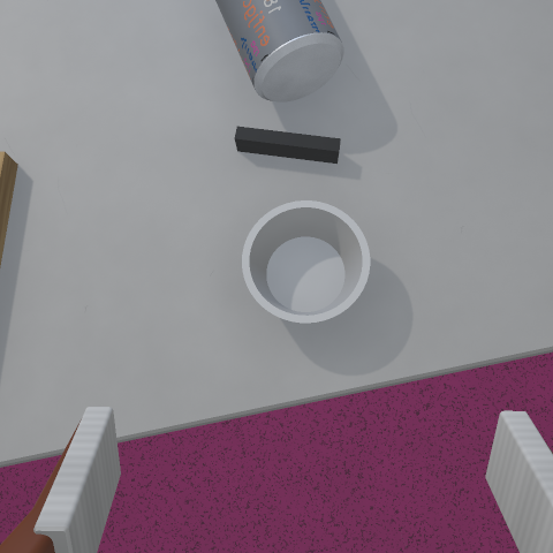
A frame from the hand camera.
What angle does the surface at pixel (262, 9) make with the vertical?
67°
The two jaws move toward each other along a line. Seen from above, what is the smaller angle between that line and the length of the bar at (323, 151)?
9°
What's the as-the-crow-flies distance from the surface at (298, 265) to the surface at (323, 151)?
0.081 m
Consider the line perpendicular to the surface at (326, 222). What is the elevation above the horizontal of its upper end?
15°
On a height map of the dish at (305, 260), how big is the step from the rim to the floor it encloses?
0.032 m
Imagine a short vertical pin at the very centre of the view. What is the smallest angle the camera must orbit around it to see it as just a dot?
16°
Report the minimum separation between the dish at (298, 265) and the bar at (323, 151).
0.047 m
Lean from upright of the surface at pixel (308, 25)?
73°
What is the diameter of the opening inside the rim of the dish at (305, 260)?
0.070 m
